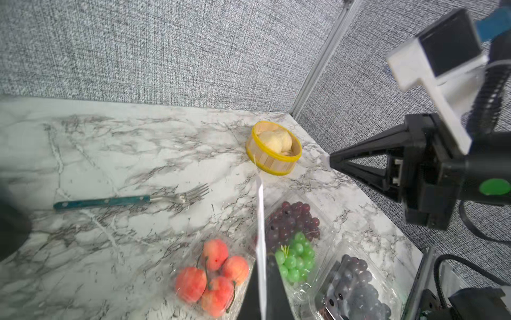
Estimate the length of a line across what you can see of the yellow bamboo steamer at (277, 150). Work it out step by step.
Physical span ≈ 14.1 cm
Opposite edges: (250, 136), (297, 161)
Span in the image = √((297 - 250)² + (161 - 136)²) = 53 px
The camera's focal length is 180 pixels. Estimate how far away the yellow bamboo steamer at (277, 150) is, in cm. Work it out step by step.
Distance from the camera = focal length · physical span / span in the image = 180 · 14.1 / 53 = 47.9 cm
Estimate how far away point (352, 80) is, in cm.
68.3
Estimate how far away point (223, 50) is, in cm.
51.8
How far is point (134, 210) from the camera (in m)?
0.289
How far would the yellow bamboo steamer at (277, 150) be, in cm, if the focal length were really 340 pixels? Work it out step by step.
Distance from the camera = focal length · physical span / span in the image = 340 · 14.1 / 53 = 90.5 cm
